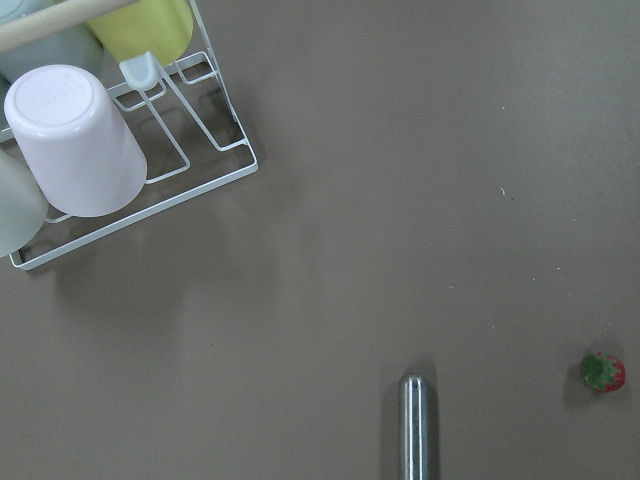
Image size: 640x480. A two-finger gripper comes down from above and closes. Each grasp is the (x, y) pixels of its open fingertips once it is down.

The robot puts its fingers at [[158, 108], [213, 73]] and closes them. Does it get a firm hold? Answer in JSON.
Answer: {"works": false, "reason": "finger_hits_object"}

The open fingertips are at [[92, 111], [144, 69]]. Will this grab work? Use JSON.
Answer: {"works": false, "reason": "slips"}

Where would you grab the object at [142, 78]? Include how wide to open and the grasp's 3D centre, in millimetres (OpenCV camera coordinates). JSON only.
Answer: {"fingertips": [[122, 118], [189, 66]], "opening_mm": 57, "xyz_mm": [-110, -101, 311]}

